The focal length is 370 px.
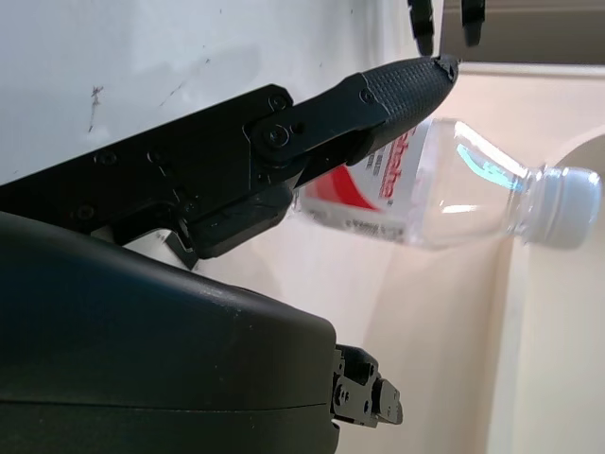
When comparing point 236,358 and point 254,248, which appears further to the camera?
point 254,248

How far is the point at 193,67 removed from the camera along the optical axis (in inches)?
7.13

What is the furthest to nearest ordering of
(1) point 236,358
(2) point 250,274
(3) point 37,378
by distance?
(2) point 250,274
(1) point 236,358
(3) point 37,378

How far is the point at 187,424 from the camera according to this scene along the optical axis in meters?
0.061

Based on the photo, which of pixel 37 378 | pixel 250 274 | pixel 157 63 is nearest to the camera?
pixel 37 378

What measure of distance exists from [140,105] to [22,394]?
0.459ft

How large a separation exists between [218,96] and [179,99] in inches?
1.13

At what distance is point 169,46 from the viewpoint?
0.167m

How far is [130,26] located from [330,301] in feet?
1.029

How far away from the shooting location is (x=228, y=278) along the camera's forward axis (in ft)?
0.763

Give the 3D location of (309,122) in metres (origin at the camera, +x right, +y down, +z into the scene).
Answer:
(0.000, -0.024, 0.083)

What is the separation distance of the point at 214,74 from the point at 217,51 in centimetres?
1.2

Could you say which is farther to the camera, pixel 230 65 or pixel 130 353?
pixel 230 65

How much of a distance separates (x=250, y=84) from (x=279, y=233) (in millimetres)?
111

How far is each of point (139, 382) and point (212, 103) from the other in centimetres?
17.1

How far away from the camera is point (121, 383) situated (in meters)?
0.053

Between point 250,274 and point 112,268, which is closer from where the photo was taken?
point 112,268

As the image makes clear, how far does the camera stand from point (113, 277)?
54mm

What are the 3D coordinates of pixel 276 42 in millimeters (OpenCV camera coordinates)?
(-22, -121, 240)

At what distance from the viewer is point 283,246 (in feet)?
0.965

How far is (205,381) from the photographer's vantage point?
2.47 inches

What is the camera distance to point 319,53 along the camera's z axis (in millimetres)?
295

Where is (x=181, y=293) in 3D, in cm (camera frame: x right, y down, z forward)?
(-2.1, 1.1, 6.1)
